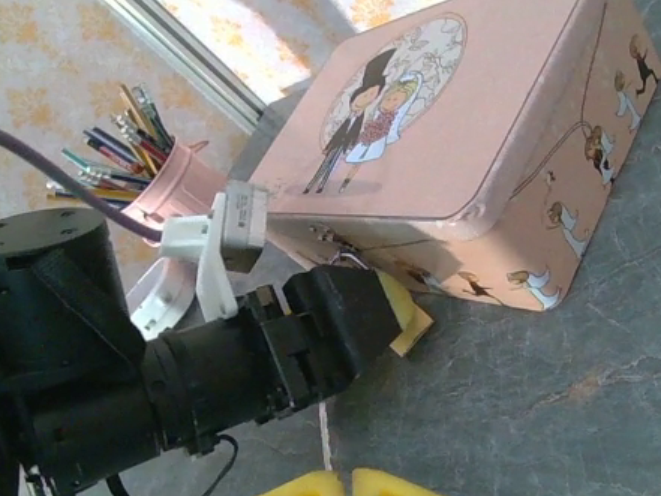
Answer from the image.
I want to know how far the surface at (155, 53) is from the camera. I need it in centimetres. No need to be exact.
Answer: 81 centimetres.
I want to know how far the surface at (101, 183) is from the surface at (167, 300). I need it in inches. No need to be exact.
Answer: 5 inches.
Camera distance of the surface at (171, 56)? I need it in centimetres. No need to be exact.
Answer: 81 centimetres.
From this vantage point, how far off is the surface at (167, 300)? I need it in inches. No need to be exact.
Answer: 23 inches.
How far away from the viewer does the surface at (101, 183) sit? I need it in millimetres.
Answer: 531 millimetres.
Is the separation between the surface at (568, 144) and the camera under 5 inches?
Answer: No.
